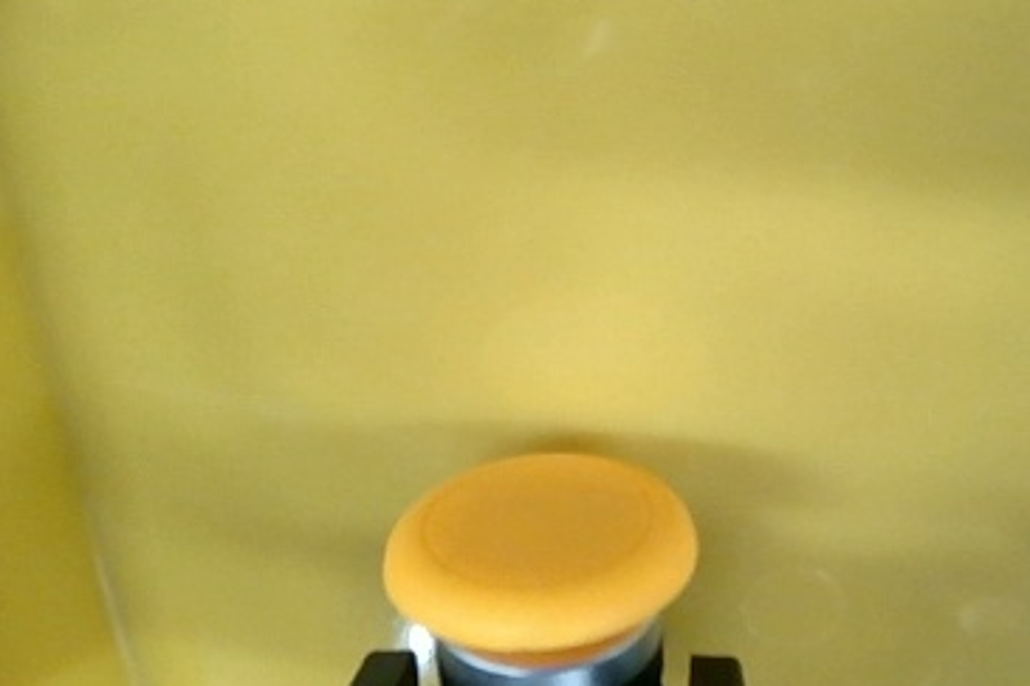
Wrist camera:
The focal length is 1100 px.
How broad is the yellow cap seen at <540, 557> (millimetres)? 39 millimetres
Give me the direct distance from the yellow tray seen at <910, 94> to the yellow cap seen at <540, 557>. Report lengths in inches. 2.9 inches
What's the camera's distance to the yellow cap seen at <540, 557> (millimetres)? 135 millimetres
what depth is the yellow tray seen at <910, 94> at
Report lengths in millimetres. 139 millimetres
